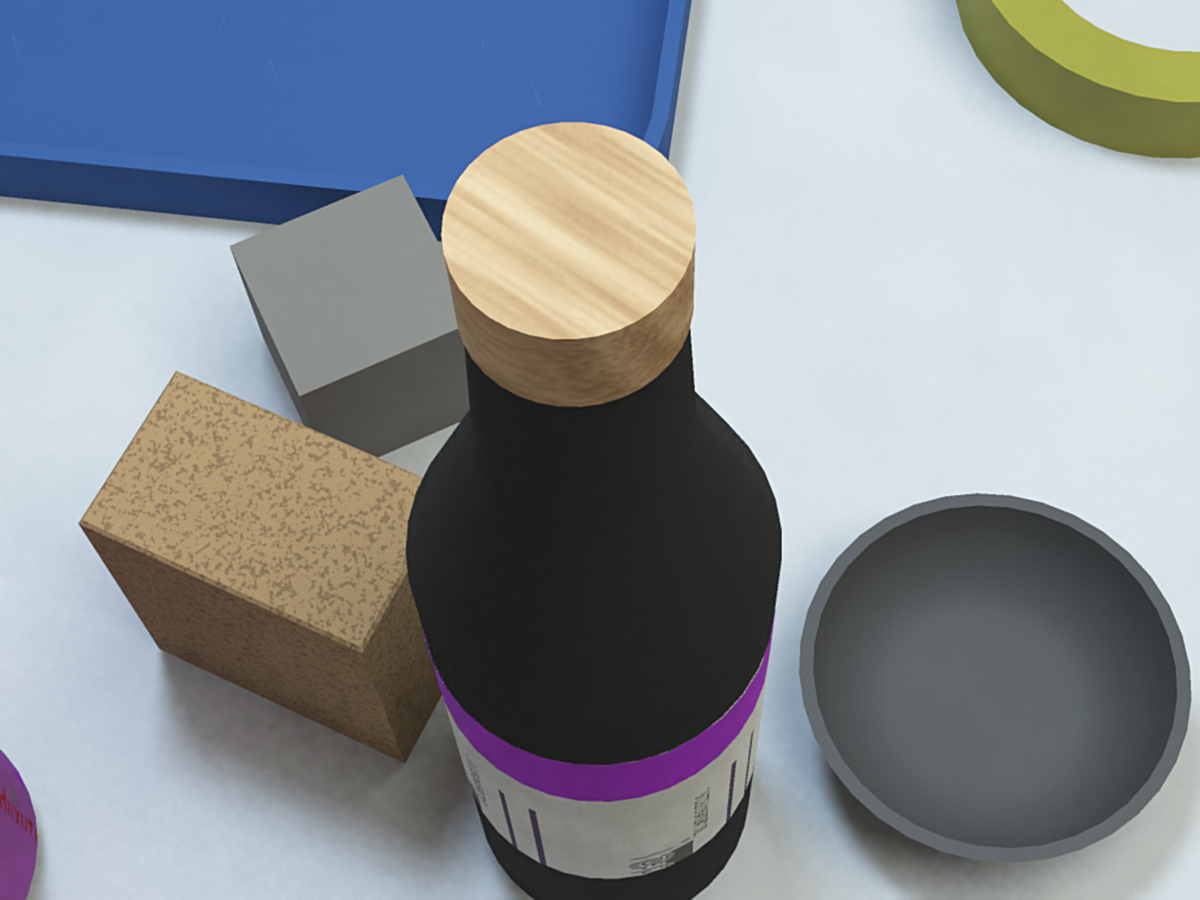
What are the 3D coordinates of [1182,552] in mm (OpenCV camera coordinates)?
(134, 24, 466)

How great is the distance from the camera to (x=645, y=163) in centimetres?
24.2

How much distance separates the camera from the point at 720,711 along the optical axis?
329 mm

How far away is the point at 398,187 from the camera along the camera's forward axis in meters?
0.465

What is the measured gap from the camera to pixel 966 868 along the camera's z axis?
1.430 ft

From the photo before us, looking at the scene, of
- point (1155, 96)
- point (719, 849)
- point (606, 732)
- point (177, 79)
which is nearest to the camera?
point (606, 732)

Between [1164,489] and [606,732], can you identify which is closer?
[606,732]

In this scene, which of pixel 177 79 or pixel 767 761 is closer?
pixel 767 761

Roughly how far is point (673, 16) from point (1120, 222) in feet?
0.406

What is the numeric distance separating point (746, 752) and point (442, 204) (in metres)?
0.178

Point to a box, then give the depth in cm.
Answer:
(271,562), 39.3 cm

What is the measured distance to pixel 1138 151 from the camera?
1.682 ft

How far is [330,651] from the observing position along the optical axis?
0.394 meters

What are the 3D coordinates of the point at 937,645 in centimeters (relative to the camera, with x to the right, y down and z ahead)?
(7.6, 4.4, 45.4)

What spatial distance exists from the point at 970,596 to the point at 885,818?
0.211ft

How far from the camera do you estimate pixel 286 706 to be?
17.86 inches

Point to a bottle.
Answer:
(592,530)

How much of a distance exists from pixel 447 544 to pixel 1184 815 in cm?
21.5

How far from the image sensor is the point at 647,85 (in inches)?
20.63
